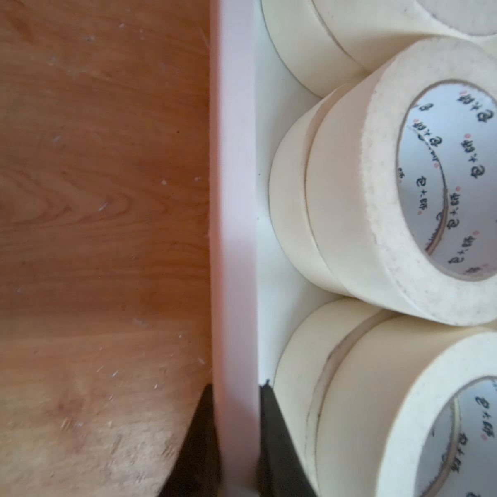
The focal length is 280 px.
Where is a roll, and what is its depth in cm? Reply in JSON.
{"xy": [426, 170], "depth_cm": 14.6}
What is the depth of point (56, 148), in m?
0.13
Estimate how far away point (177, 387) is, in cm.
14.8
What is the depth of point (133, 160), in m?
0.14
